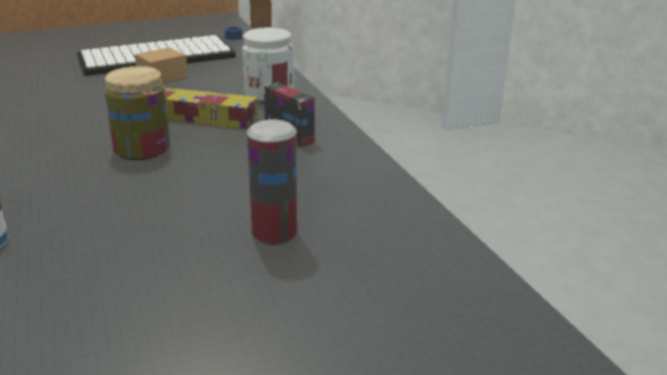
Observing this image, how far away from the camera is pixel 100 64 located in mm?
1316

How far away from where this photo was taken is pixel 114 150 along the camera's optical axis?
983mm

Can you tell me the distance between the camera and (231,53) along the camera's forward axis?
1.403 meters

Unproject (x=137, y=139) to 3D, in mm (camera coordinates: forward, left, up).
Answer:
(959, 274, 67)

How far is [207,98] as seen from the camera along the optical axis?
1099 mm

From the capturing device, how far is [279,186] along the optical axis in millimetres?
751

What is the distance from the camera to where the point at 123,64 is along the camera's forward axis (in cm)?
132.6

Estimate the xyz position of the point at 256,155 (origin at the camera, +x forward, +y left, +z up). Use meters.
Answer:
(0.738, 0.082, 0.034)

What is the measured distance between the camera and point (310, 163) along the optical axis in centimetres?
97.8

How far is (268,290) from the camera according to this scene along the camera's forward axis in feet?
2.337

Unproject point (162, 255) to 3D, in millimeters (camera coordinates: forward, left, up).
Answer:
(766, 190, -75)

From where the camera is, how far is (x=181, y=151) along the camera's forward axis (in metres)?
1.008
